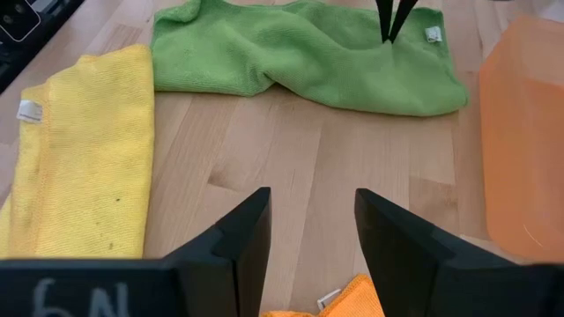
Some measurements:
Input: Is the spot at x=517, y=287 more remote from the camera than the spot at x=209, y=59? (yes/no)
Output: No
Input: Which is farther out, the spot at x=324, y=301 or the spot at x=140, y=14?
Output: spot at x=140, y=14
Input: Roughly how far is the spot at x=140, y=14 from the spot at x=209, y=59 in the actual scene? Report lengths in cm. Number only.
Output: 12.9
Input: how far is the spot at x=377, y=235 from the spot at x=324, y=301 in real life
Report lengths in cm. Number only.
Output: 15.8
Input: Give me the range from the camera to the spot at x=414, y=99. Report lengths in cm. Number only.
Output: 31.2
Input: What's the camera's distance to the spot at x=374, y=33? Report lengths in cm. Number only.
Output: 36.2
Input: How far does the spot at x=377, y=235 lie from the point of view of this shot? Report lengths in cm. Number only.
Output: 8.4
